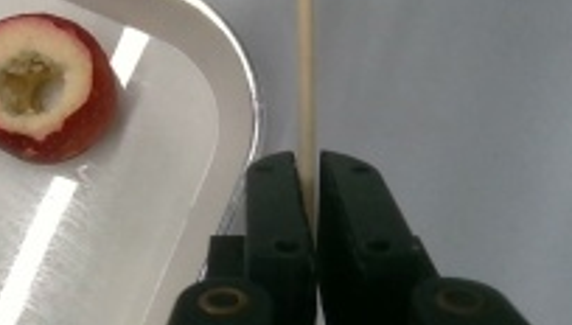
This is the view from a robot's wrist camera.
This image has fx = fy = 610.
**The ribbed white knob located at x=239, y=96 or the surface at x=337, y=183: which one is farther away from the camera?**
not found

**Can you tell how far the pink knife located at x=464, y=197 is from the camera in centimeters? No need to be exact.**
pink knife not found

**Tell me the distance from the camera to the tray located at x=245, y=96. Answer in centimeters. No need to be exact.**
~13 centimetres

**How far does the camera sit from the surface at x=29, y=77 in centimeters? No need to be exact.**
~12 centimetres

